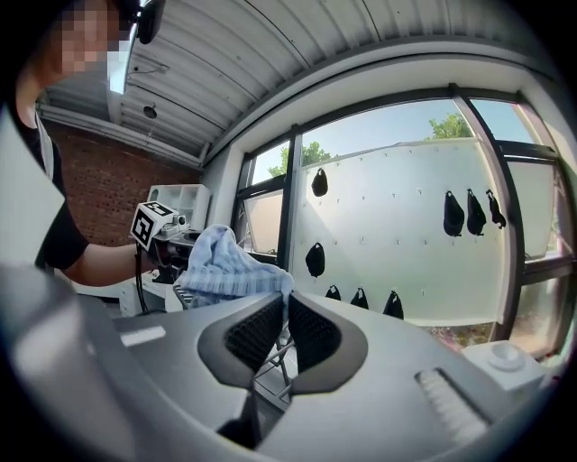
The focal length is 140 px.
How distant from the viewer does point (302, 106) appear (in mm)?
1121

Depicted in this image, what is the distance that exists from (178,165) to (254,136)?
1.680 m

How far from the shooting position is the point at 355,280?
0.835 metres

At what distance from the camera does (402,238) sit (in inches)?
27.62

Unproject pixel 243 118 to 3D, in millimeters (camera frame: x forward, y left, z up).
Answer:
(1445, 567, 1358)

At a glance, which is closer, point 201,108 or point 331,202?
point 331,202

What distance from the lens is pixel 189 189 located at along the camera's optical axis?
1.594m

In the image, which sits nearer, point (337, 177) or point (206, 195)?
point (337, 177)

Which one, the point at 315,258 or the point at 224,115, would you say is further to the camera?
the point at 224,115

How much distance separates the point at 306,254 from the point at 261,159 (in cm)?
151.2

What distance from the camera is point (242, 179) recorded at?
188.0 cm

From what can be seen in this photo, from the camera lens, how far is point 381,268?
0.748 meters

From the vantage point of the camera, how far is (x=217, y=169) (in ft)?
6.297

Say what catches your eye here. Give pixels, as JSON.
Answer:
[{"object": "cloth", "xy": [226, 266]}]

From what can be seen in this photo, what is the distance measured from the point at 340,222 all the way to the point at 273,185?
2.660ft

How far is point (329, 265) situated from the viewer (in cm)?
97.1

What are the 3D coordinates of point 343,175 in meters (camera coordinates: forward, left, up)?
(1.025, -0.454, 0.397)

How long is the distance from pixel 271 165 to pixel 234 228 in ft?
3.142
